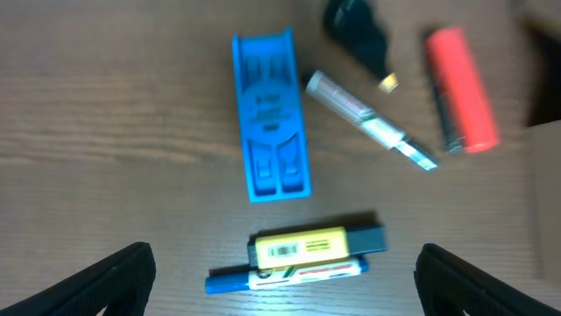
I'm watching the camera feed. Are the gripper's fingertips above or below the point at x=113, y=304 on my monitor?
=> The gripper's fingertips appear above the point at x=113, y=304 in the camera image.
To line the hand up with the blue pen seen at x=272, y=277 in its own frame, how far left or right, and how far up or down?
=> Aligning the claw with the blue pen seen at x=272, y=277 in the gripper's own frame takes 0.8 cm to the left and 12.2 cm down.
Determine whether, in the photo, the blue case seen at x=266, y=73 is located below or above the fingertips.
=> In the photo, the blue case seen at x=266, y=73 is above the fingertips.
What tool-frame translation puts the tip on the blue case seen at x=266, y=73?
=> My fingers reach the blue case once I move 1.4 cm to the left, 2.9 cm up and 18.5 cm forward.
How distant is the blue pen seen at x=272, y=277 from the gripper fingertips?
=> The distance separating the blue pen seen at x=272, y=277 from the fingertips is 15.7 cm.
